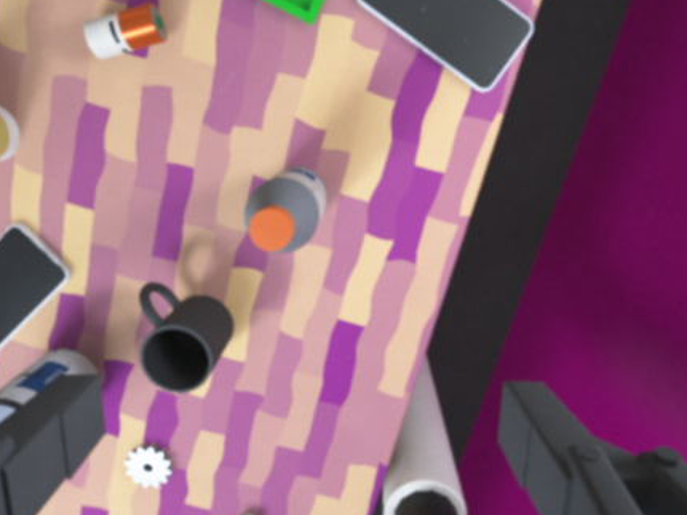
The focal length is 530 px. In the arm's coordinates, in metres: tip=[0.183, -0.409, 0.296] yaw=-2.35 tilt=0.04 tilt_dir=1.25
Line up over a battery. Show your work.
Battery: pixel (125, 31)
Where the gripper would land: (346, 191)
Error right in the image ≈ -0.192 m
Error up in the image ≈ 0.139 m
Image right, in the arm's axes = (cos(yaw), sin(yaw)) = (cos(-2.35), sin(-2.35)) = (-0.703, -0.711)
Image up, in the arm's axes = (-sin(yaw), cos(yaw)) = (0.711, -0.703)
Move = error right * image right + error up * image up = -0.192 * (-0.703, -0.711) + 0.139 * (0.711, -0.703) = (0.234, 0.039) m
Goal = tip + move = (0.183, -0.409) + (0.234, 0.039) = (0.417, -0.370) m
Distance to move = sqrt(0.234^2 + 0.039^2) = 0.237 m
Lined up to begin with (within 0.02 m)? 0.237 >= 0.02, so no
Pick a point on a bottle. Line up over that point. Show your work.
Bottle: pixel (286, 210)
Where the gripper would land: (346, 191)
Error right in the image ≈ -0.040 m
Error up in the image ≈ 0.006 m (measured parallel to the ground, though from here the point appears below the landing spot)
Image right, in the arm's axes = (cos(yaw), sin(yaw)) = (cos(-2.35), sin(-2.35)) = (-0.703, -0.711)
Image up, in the arm's axes = (-sin(yaw), cos(yaw)) = (0.711, -0.703)
Move = error right * image right + error up * image up = -0.040 * (-0.703, -0.711) + 0.006 * (0.711, -0.703) = (0.032, 0.024) m
Goal = tip + move = (0.183, -0.409) + (0.032, 0.024) = (0.215, -0.385) m
Distance to move = sqrt(0.032^2 + 0.024^2) = 0.040 m
Lined up to begin with (within 0.02 m)? 0.040 >= 0.02, so no
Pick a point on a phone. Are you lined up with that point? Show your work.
Phone: pixel (443, 10)
Where the gripper would land: (346, 191)
Error right in the image ≈ 0.082 m
Error up in the image ≈ 0.162 m
Image right, in the arm's axes = (cos(yaw), sin(yaw)) = (cos(-2.35), sin(-2.35)) = (-0.703, -0.711)
Image up, in the arm's axes = (-sin(yaw), cos(yaw)) = (0.711, -0.703)
Move = error right * image right + error up * image up = 0.082 * (-0.703, -0.711) + 0.162 * (0.711, -0.703) = (0.058, -0.172) m
Goal = tip + move = (0.183, -0.409) + (0.058, -0.172) = (0.241, -0.581) m
Distance to move = sqrt(0.058^2 + (-0.172)^2) = 0.182 m
Lined up (within 0.02 m)? 0.182 >= 0.02, so no
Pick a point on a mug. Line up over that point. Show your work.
Mug: pixel (179, 349)
Where the gripper would land: (346, 191)
Error right in the image ≈ -0.171 m
Error up in the image ≈ -0.166 m
Image right, in the arm's axes = (cos(yaw), sin(yaw)) = (cos(-2.35), sin(-2.35)) = (-0.703, -0.711)
Image up, in the arm's axes = (-sin(yaw), cos(yaw)) = (0.711, -0.703)
Move = error right * image right + error up * image up = -0.171 * (-0.703, -0.711) + (-0.166) * (0.711, -0.703) = (0.002, 0.238) m
Goal = tip + move = (0.183, -0.409) + (0.002, 0.238) = (0.185, -0.171) m
Distance to move = sqrt(0.002^2 + 0.238^2) = 0.238 m
Lined up to begin with (within 0.02 m)? 0.238 >= 0.02, so no
